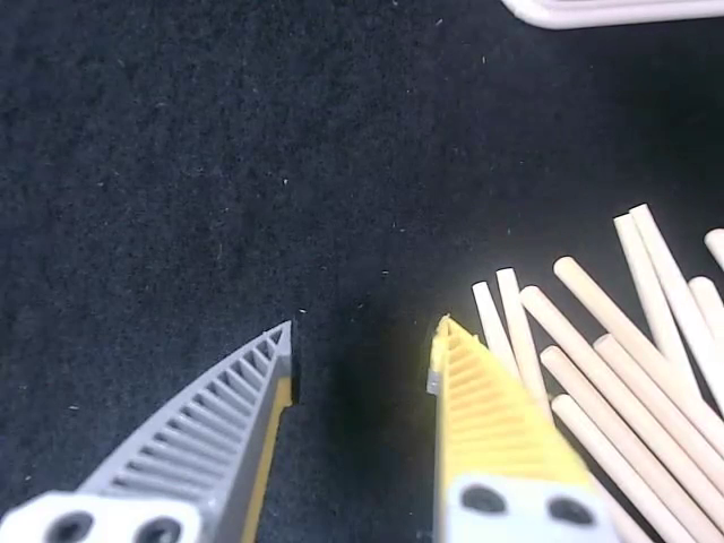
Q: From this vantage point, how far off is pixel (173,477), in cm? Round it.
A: About 7 centimeters.
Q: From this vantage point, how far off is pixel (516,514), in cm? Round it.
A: About 7 centimeters.
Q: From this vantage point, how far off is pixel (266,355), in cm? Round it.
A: About 11 centimeters.
